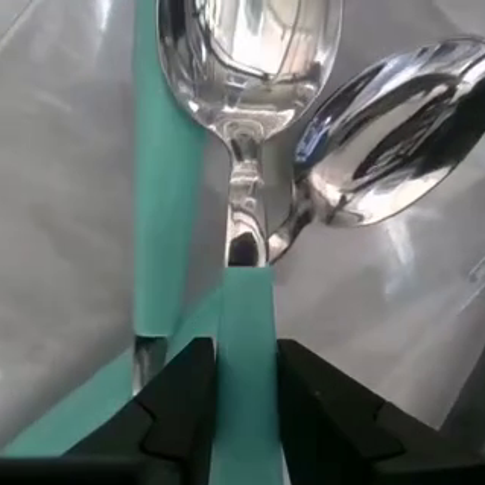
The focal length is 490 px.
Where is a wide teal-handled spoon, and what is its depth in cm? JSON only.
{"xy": [169, 136], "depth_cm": 11.8}
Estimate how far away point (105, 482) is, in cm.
3.4
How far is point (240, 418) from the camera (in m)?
0.098
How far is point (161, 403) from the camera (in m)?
0.073
